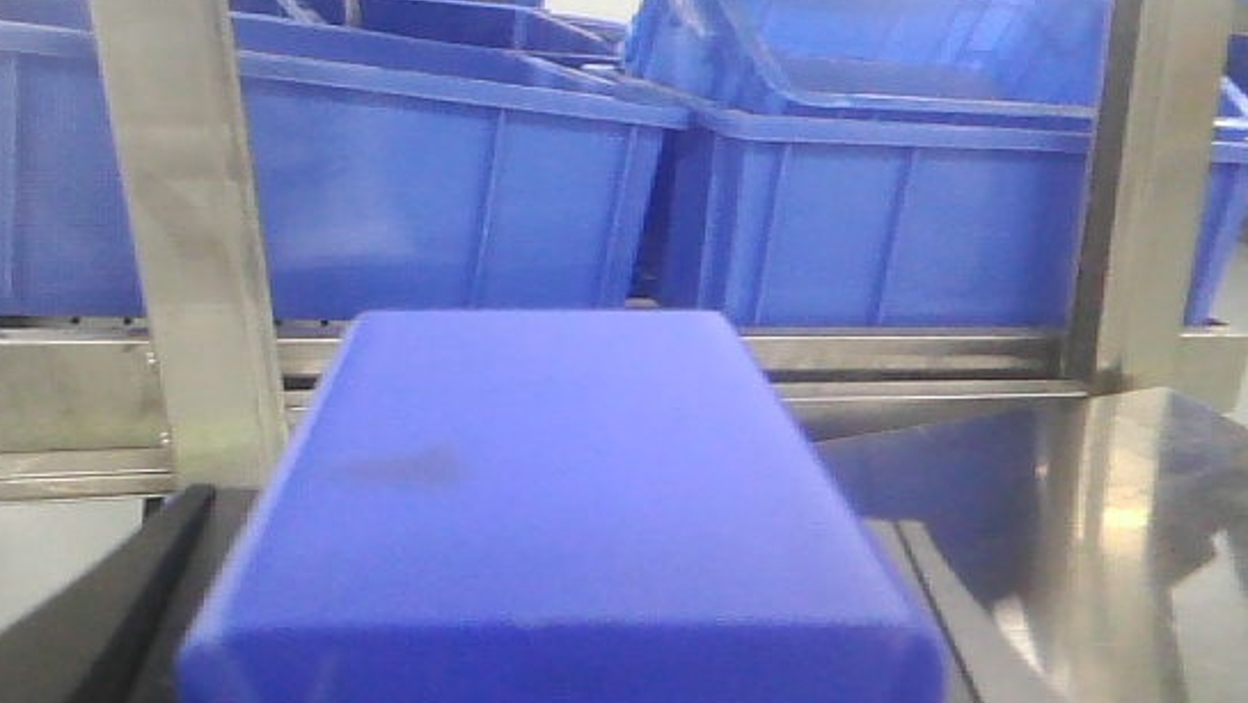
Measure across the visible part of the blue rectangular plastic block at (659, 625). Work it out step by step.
Physical size ~ 4.4 cm
Opposite edges: (195, 625), (930, 625)
Size in pixels = 930 - 195 = 735 px
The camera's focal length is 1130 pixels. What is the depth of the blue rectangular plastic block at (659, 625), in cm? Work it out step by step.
Distance = focal length * physical size / size in pixels = 1130 * 4.4 / 735 = 6.8 cm
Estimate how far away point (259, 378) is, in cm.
61.7
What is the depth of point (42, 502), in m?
0.666
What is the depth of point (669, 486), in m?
0.086
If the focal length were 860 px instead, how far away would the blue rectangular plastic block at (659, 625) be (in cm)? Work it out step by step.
Distance = focal length * physical size / size in pixels = 860 * 4.4 / 735 = 5.1 cm
